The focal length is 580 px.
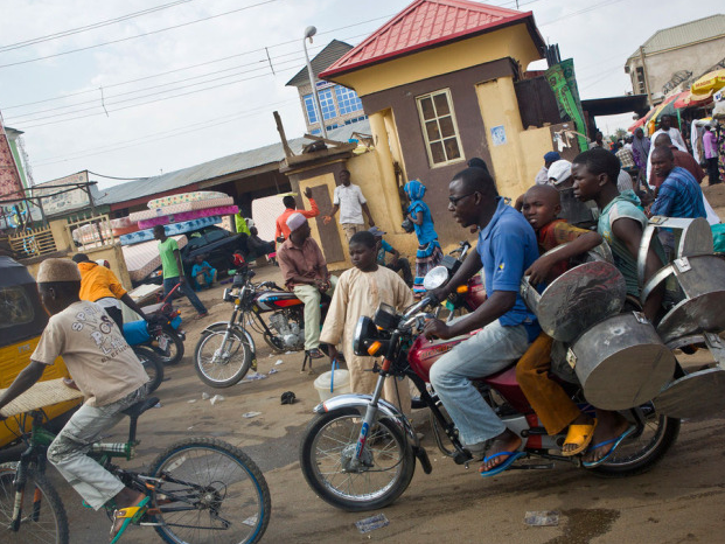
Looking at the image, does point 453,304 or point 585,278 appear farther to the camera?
point 453,304

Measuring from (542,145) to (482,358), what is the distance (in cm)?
998

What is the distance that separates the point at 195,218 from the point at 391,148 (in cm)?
762

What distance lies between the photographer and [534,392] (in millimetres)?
3147

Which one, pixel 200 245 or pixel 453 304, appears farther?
pixel 200 245

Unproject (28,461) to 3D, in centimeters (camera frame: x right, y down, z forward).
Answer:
(-199, 113, 355)

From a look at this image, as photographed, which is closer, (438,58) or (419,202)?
(419,202)

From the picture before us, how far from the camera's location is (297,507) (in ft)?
13.1

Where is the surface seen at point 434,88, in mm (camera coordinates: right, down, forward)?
(1570, -3979, 12589)

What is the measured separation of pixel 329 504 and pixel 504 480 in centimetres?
116

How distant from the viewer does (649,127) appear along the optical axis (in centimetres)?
2077

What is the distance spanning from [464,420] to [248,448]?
2674mm

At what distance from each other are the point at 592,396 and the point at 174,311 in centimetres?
736

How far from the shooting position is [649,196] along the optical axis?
33.1 feet

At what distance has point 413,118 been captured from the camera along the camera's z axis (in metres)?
12.8

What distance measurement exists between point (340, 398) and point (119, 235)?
61.4 ft

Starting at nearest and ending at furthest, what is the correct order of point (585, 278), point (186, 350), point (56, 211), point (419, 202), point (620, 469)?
point (585, 278) → point (620, 469) → point (419, 202) → point (186, 350) → point (56, 211)

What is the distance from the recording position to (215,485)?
11.4ft

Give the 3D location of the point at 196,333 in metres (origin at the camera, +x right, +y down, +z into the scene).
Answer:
(-3.22, 1.19, 11.48)

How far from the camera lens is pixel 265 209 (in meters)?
20.5

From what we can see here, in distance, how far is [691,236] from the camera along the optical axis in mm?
2930

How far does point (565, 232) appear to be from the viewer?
3447mm

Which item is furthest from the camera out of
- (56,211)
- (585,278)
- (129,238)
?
(56,211)
